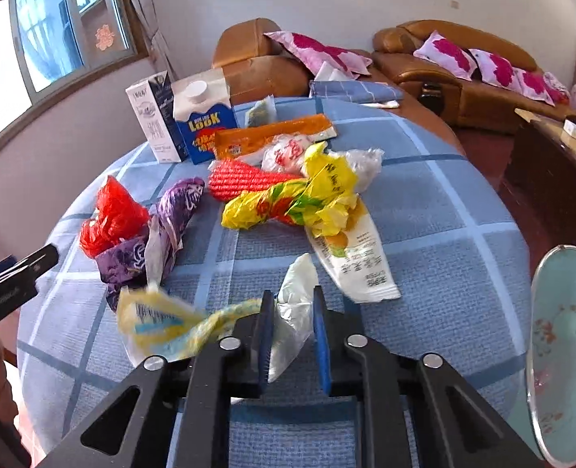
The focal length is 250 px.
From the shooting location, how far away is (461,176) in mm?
198

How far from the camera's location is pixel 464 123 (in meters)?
1.35

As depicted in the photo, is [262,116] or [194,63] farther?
[194,63]

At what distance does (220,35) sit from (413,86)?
70.19 inches

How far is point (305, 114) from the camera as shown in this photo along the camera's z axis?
33.9 cm

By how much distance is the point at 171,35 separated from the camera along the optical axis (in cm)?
165.5

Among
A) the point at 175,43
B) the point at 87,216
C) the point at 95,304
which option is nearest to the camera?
the point at 95,304

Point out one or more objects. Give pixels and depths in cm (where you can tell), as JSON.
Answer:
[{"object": "orange packet", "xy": [272, 133]}, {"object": "yellow wrapper", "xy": [313, 198], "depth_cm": 16.1}, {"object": "crumpled wrapper", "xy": [293, 312], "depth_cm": 11.0}, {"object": "white pouch", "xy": [357, 259], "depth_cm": 15.2}, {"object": "table", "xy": [434, 219], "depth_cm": 17.3}, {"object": "pale blue basin", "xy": [572, 352]}]

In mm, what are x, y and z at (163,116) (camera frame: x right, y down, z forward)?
(-161, -151, 269)

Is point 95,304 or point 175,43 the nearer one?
point 95,304

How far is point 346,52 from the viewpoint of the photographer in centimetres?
134.7

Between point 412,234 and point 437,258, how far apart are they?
0.03 metres

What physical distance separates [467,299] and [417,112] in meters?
0.95

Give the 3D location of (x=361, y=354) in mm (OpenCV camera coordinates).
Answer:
(23, 37, 69)

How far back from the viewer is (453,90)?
120.4cm

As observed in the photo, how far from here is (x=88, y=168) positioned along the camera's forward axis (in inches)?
46.78

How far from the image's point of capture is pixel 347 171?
0.15 meters

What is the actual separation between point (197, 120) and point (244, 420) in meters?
0.30
